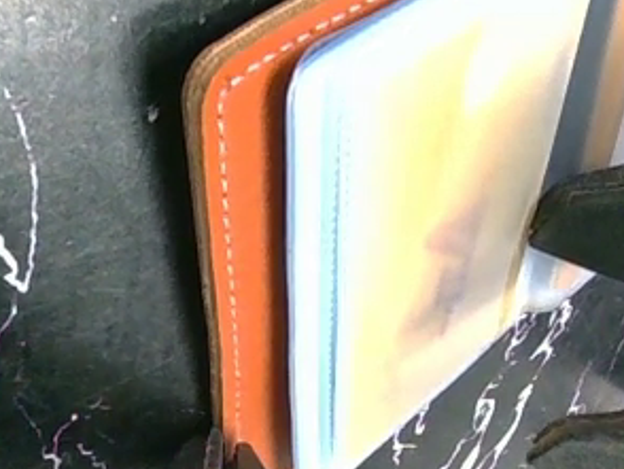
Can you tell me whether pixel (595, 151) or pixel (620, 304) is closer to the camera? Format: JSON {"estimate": "pixel (595, 151)"}
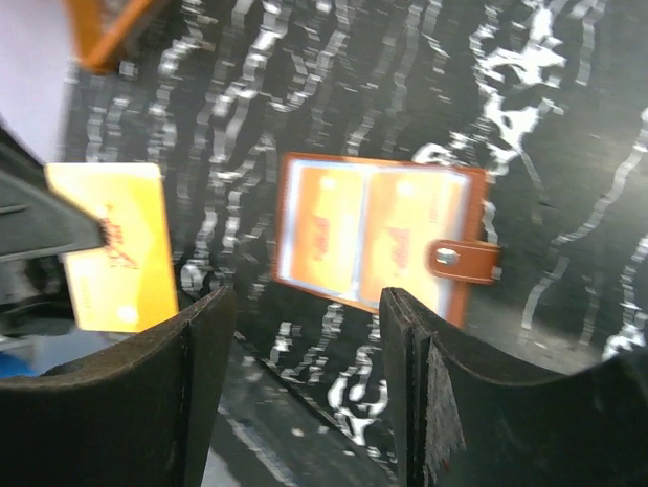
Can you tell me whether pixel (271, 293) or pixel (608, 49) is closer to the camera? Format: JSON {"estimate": "pixel (608, 49)"}
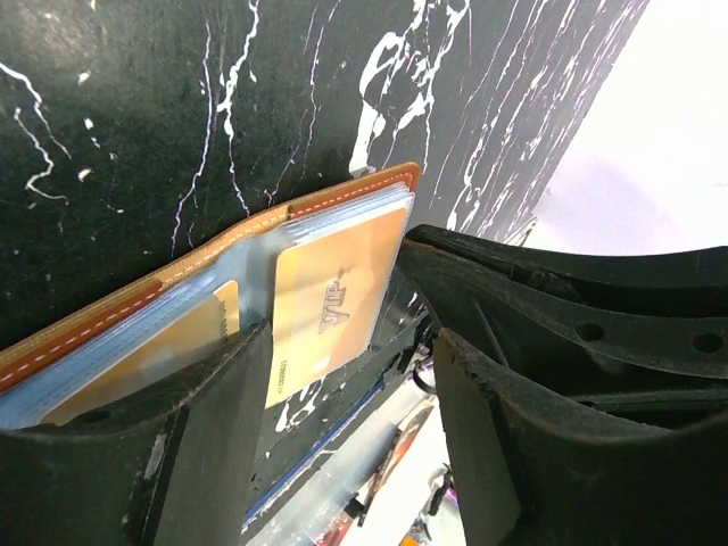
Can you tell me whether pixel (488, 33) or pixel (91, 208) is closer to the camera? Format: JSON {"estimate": "pixel (91, 208)"}
